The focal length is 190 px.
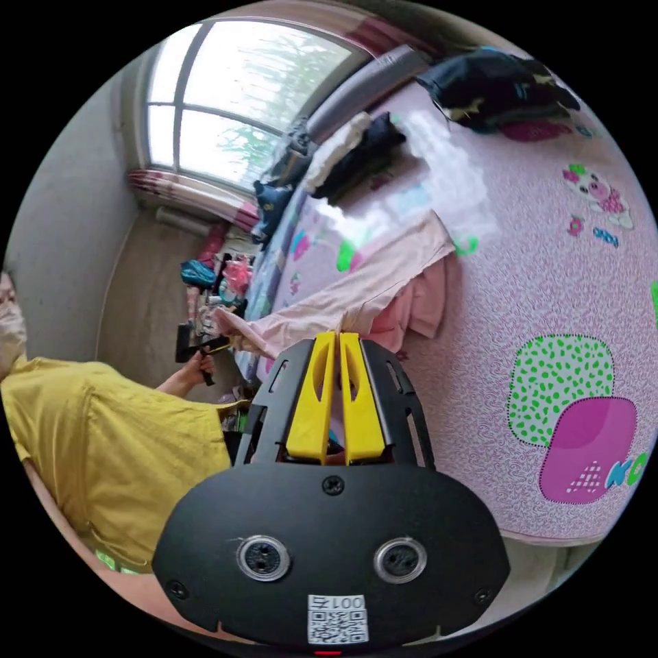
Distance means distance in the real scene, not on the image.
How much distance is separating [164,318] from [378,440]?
11.196 feet

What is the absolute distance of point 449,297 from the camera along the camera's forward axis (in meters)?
0.265

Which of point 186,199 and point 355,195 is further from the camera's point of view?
point 186,199

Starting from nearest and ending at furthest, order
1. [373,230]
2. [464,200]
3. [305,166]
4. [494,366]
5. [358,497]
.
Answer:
[358,497], [494,366], [464,200], [373,230], [305,166]

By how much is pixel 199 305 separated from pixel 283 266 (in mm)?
1955

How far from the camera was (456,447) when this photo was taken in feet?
0.685

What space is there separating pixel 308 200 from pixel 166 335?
9.402ft

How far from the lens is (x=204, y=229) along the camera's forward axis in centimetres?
236.4

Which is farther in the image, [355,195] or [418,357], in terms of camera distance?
[355,195]

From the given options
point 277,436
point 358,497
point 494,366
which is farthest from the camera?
point 494,366

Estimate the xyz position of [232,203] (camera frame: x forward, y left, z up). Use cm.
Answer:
(192.1, 124.6, 165.7)

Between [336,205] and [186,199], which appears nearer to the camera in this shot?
[336,205]

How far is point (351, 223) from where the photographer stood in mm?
538

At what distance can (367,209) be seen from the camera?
487 mm

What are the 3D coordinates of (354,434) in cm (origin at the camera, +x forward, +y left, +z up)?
(6.5, -0.8, -3.6)

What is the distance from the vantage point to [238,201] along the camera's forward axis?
6.445 feet

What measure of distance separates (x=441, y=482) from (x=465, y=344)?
248 mm

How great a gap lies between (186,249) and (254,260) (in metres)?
1.791

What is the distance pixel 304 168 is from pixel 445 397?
5.009ft

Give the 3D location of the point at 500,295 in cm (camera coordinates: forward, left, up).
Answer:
(19.9, -22.7, 5.3)

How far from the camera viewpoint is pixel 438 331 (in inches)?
10.72

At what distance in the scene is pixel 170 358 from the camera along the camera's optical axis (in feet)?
7.801

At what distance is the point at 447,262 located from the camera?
0.894ft
